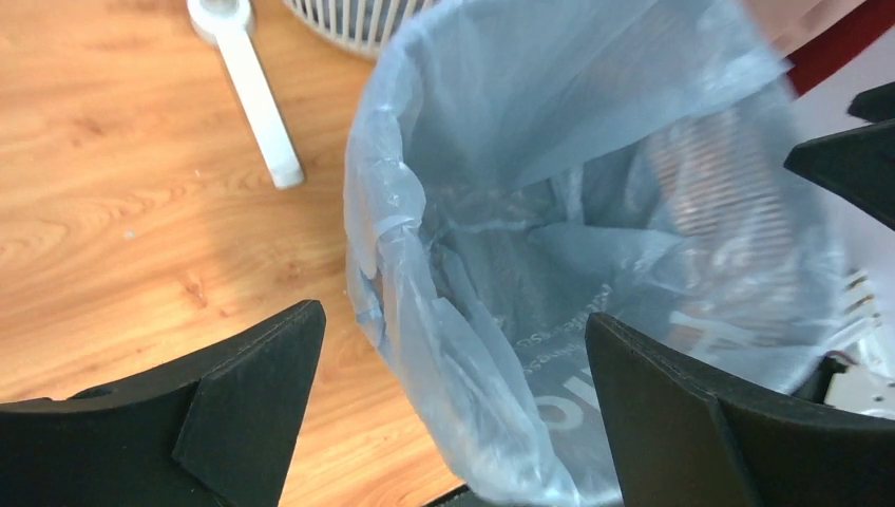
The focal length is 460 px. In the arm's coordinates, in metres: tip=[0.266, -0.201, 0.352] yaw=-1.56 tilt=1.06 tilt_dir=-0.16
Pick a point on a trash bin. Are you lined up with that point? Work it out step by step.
Trash bin: at (573, 189)
Going straight down, the gripper lands at: (427, 317)
Gap right in the picture: about 0.161 m
Gap up in the picture: about 0.117 m
Picture right, in the arm's axes = (cos(yaw), sin(yaw)) = (cos(-1.56), sin(-1.56)) = (0.011, -1.000)
Picture up, in the arm's axes = (-sin(yaw), cos(yaw)) = (1.000, 0.011)
Move = gap right * picture right + gap up * picture up = 0.161 * (0.011, -1.000) + 0.117 * (1.000, 0.011) = (0.119, -0.160) m
Target = tip + move = (0.266, -0.201) + (0.119, -0.160) = (0.385, -0.361) m
Distance to move = sqrt(0.119^2 + (-0.160)^2) = 0.199 m
Lined up (within 0.02 m)? 0.199 >= 0.02, so no
